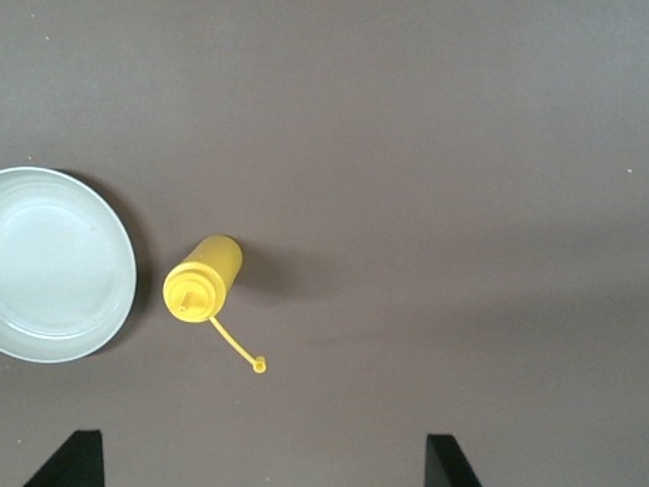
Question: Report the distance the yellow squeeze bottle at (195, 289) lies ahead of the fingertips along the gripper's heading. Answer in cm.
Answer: about 24.6 centimeters

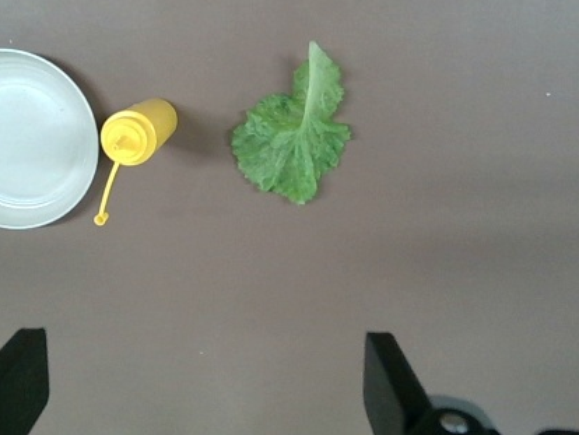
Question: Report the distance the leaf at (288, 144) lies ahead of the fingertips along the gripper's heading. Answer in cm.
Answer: about 41.7 centimeters

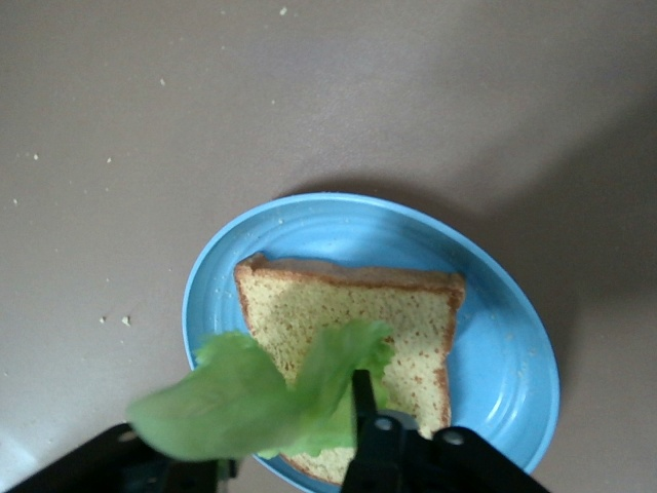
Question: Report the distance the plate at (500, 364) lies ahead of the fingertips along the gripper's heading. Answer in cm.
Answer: about 2.3 centimeters

